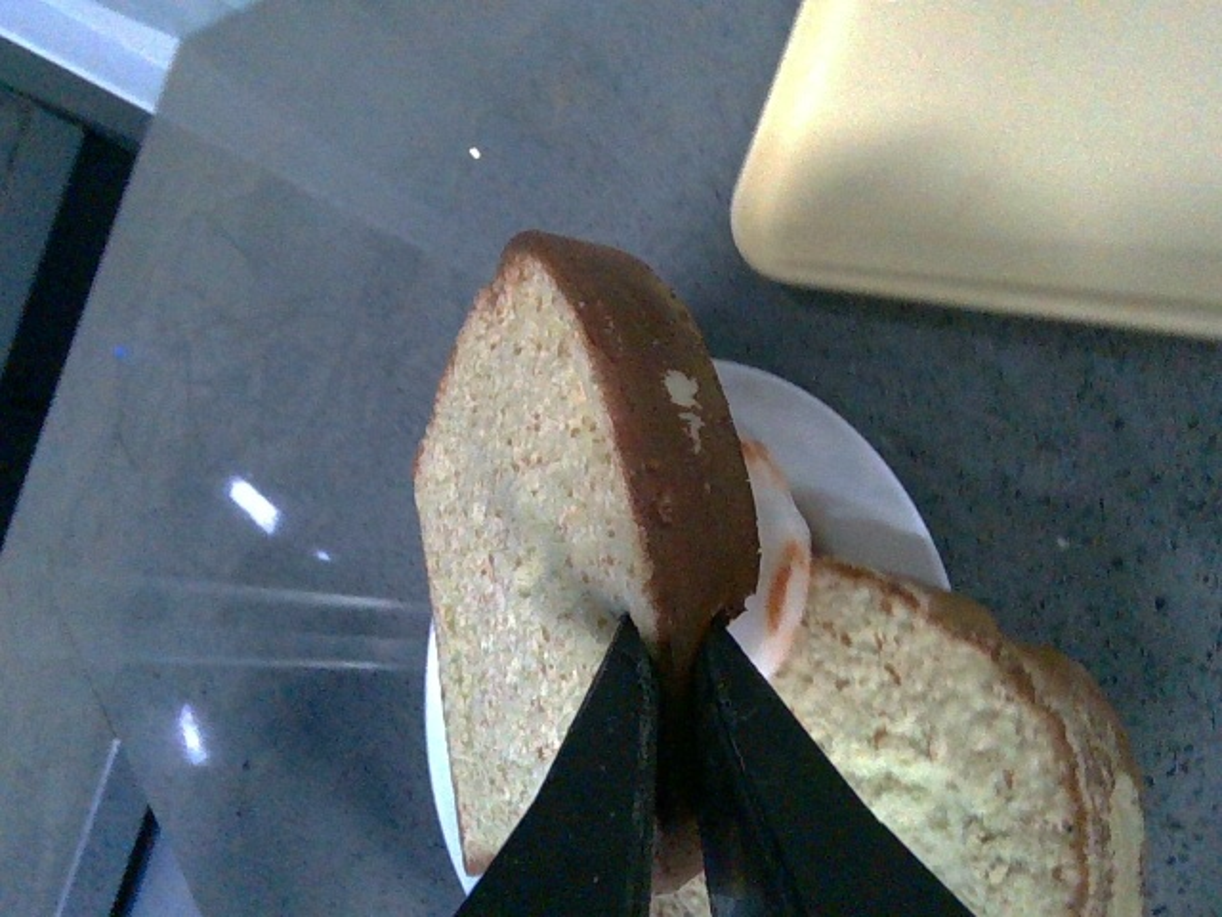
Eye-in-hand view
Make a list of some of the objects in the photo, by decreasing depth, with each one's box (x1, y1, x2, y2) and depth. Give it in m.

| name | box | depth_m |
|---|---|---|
| white plate | [426, 361, 949, 892] | 0.200 |
| beige cutting board | [731, 0, 1222, 338] | 0.197 |

